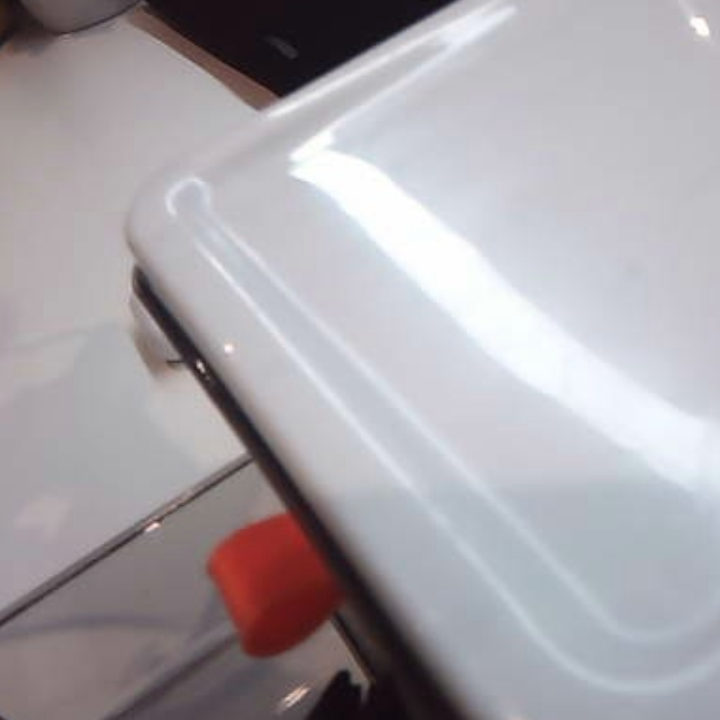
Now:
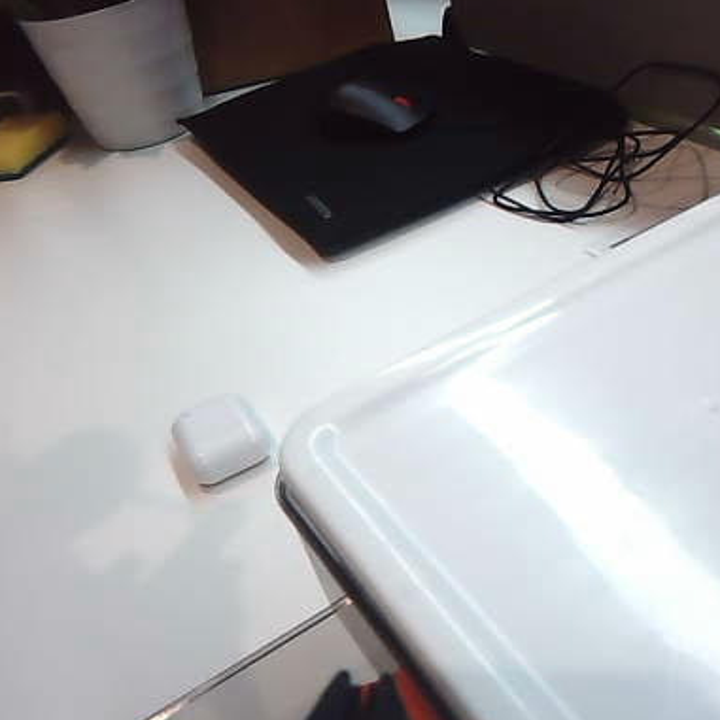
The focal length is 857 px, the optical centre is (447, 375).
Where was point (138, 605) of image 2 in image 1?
[99, 502]
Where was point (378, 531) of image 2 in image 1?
[251, 304]
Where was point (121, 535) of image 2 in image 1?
[78, 428]
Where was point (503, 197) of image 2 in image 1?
hidden
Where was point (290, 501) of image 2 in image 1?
[138, 290]
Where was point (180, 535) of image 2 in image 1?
[143, 421]
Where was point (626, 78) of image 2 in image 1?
out of view
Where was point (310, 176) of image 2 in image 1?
[270, 19]
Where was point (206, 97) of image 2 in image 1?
out of view
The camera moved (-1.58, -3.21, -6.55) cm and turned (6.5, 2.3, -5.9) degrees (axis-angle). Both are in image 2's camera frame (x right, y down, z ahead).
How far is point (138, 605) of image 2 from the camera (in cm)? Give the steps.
In image 1: (99, 502)
Lens distortion: small
Corrected for the turn = (99, 502) rotated by (-6.5, -2.3, 5.9) degrees = (33, 566)
Parallax in x = 33 − 138 = -105 px
Pixels from centre = 33 − 447 = -414 px
Depth = (focal length × move right − pixels from centre × move ahead) ÷ parallax = (857 × (-1.58) − (-414) × (-6.55)) ÷ (-105) = (-1354.06 − 2711.7) ÷ (-105) = -4065.76 ÷ (-105) = 38.7 cm
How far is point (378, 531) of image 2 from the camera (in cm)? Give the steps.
In image 1: (251, 304)
Lens distortion: small
Corrected for the turn = (251, 304) rotated by (-6.5, -2.3, 5.9) degrees = (219, 379)
Parallax in x = 219 − 378 = -159 px
Pixels from centre = 219 − 447 = -228 px
Depth = (focal length × move right − pixels from centre × move ahead) ÷ parallax = (857 × (-1.58) − (-228) × (-6.55)) ÷ (-159) = (-1354.06 − 1493.4) ÷ (-159) = -2847.46 ÷ (-159) = 17.9 cm
